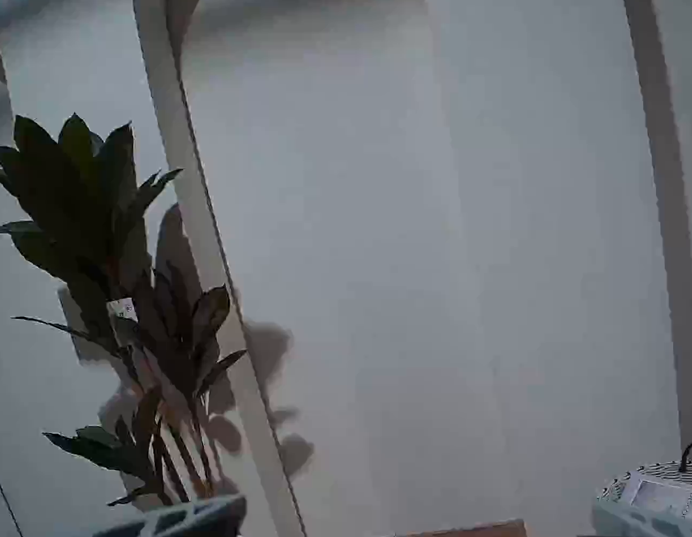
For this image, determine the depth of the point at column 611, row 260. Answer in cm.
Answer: 133.3 cm.
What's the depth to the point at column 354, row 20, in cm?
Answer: 160.8 cm.
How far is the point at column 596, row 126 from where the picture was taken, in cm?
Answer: 131.6 cm.
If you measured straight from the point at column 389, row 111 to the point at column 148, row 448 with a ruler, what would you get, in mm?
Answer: 1191 mm.
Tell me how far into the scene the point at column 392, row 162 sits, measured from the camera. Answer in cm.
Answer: 161.9 cm.
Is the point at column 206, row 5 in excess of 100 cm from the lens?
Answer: Yes.
